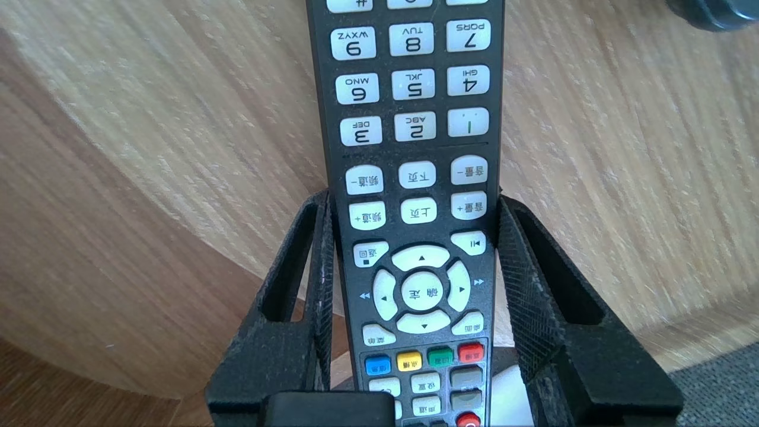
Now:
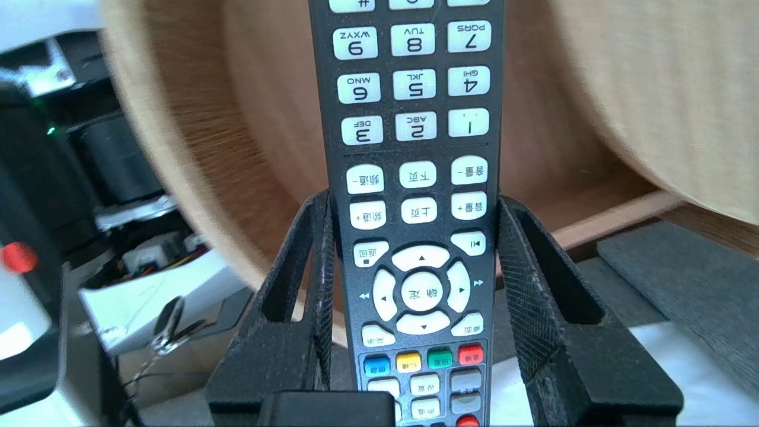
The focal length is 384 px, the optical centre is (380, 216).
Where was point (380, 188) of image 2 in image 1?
moved
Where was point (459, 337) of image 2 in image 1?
moved
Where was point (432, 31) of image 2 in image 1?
moved
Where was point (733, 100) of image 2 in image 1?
hidden
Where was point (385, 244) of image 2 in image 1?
moved
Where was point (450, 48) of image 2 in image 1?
moved
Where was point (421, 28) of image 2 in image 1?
moved
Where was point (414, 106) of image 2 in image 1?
moved
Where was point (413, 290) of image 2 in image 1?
moved
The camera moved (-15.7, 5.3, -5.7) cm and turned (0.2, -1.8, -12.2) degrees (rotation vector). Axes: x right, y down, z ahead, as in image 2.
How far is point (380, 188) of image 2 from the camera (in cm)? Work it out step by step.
Same point in image 1: it moved, so can't triangulate
Depth ≈ 10.6 cm
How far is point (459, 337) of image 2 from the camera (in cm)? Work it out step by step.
Same point in image 1: it moved, so can't triangulate
Depth ≈ 11.9 cm
